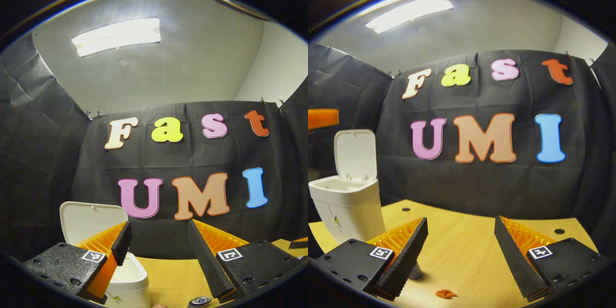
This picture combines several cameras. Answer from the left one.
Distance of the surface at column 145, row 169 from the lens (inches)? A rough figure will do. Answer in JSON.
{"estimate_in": 35}
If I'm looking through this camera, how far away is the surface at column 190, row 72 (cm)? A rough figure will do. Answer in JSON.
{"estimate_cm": 159}
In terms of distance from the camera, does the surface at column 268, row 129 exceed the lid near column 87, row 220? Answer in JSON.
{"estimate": true}
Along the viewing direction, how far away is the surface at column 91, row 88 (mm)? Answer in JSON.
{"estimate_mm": 1924}
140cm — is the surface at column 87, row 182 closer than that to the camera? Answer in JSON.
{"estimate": true}
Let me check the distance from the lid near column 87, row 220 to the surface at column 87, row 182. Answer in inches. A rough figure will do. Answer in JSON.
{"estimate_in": 28}
